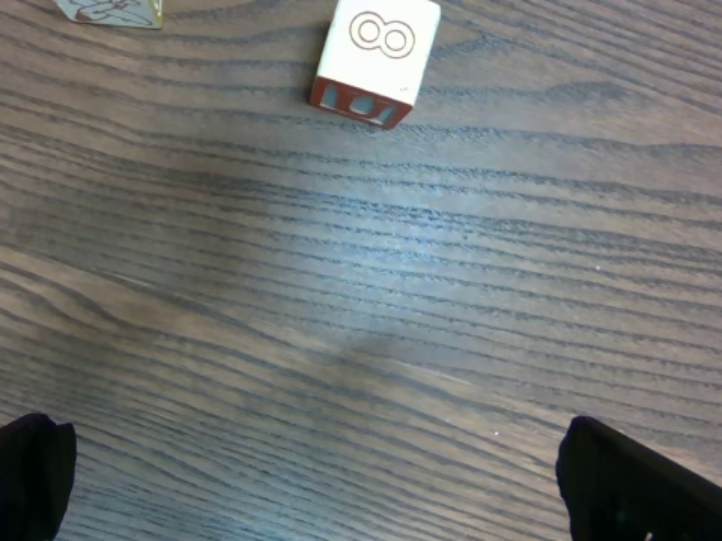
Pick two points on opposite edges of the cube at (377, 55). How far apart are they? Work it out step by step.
True size: about 3.0 cm
Edge pixels: (327, 40), (425, 70)
Size in the image = sqrt((425 - 327)^2 + (70 - 40)^2) = 102 px
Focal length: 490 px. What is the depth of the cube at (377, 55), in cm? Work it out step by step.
Depth = focal length * true size / size in the image = 490 * 3.0 / 102 = 14.4 cm
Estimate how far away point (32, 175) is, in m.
0.17
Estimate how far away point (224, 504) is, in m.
0.17
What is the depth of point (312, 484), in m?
0.17
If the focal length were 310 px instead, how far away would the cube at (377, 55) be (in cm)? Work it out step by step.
Depth = focal length * true size / size in the image = 310 * 3.0 / 102 = 9.1 cm
